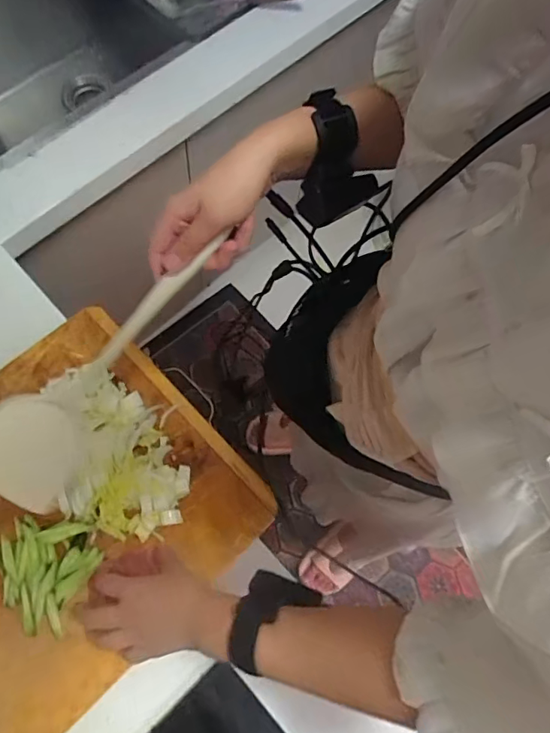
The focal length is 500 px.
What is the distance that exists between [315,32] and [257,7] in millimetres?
113

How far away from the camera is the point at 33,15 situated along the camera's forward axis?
85.5cm

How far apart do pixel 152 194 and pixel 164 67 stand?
206 millimetres

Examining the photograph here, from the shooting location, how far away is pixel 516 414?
10.05 inches

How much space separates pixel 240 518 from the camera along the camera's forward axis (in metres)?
0.587

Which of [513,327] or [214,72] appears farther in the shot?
[214,72]

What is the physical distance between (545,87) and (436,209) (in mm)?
79

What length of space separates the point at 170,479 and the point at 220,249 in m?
0.303

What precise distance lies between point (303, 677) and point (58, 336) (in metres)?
0.486

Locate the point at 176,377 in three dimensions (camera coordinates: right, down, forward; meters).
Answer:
(-0.132, 0.014, 0.653)

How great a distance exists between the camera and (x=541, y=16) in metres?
0.214

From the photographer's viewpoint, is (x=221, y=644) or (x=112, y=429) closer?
(x=221, y=644)

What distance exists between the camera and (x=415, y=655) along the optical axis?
0.327m

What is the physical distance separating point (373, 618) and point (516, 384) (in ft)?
0.776

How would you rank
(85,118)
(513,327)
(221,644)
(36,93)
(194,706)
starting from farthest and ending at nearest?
(36,93) > (85,118) > (194,706) > (221,644) > (513,327)

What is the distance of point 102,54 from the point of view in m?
1.044

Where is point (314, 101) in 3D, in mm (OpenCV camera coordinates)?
(31, -215, 395)

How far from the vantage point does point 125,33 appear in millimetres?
1039

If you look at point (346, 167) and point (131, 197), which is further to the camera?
point (131, 197)

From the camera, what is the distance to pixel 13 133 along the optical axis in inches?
39.17

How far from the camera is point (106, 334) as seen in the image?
0.654 meters

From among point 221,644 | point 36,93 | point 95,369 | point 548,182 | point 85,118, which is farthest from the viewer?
point 36,93

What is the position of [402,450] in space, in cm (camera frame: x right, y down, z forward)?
(10.9, 7.2, 44.1)
